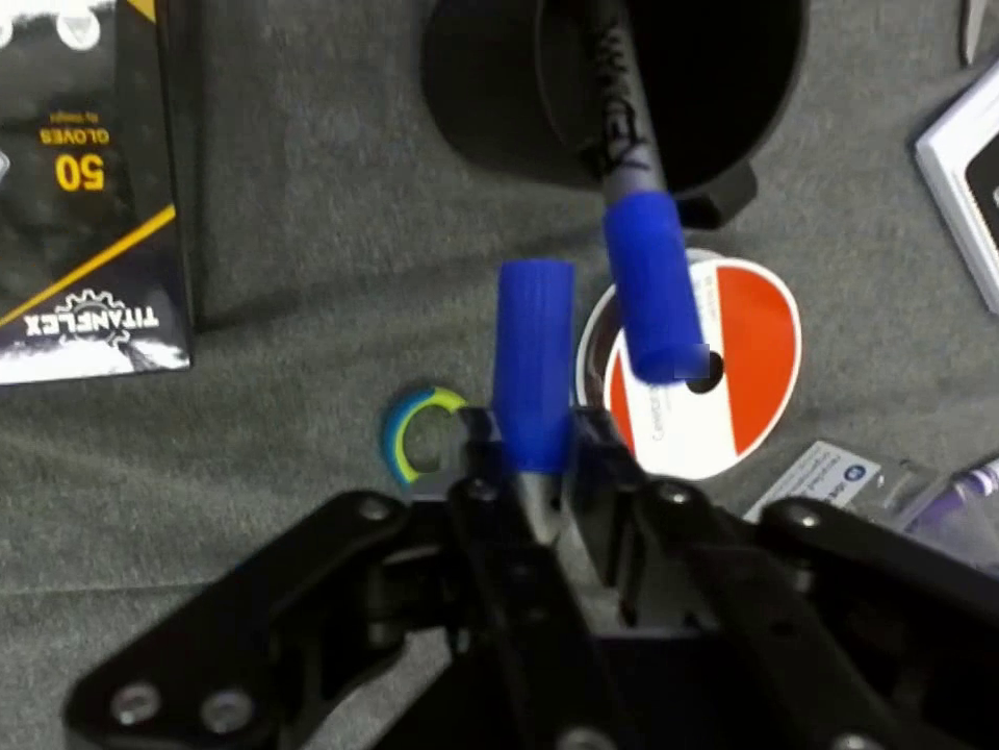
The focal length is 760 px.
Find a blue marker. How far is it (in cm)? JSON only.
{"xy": [644, 232], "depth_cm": 18.5}
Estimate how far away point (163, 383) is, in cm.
29.1
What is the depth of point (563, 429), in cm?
16.8
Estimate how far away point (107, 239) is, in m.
0.216
